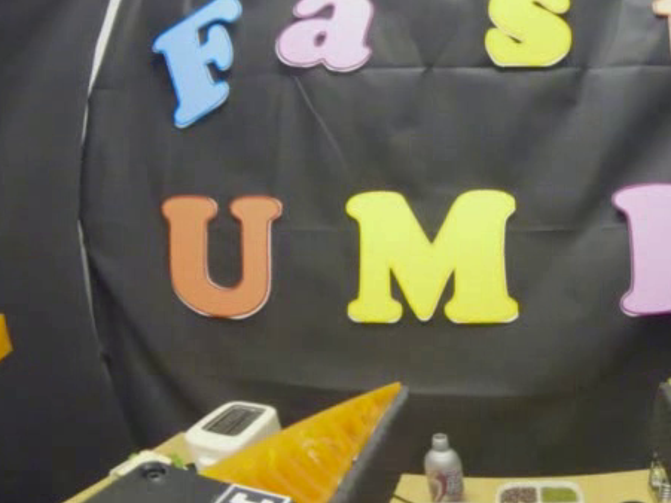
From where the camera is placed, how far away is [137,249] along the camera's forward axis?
47.76 inches

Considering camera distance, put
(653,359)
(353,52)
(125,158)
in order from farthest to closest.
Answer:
(125,158) → (353,52) → (653,359)

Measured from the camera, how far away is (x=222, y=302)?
1127 millimetres

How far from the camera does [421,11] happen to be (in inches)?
39.88

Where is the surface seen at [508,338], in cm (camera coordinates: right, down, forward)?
(34.2, 20.8, 92.5)

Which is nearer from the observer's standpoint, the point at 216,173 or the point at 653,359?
the point at 653,359

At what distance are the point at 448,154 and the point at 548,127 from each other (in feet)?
0.743

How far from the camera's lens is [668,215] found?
0.778 m

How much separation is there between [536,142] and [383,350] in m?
0.604

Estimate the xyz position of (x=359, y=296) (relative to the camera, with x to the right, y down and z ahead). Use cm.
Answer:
(4.8, 10.8, 102.6)

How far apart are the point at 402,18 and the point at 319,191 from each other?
508mm

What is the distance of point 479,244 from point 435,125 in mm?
312

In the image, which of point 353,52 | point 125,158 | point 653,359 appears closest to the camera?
point 653,359

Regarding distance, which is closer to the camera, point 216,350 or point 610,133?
point 610,133

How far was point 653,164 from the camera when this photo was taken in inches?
31.80

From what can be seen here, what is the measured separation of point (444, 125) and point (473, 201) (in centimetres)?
20.3

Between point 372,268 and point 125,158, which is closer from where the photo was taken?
point 372,268

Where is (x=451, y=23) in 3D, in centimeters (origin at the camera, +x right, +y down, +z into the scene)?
(23.3, -60.4, 98.6)

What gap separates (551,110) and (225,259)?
83.4 centimetres

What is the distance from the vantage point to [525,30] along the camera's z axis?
92.6 centimetres

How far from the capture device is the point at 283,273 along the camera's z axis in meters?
1.080

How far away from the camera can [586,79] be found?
876 mm

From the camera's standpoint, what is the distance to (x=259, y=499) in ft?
0.284
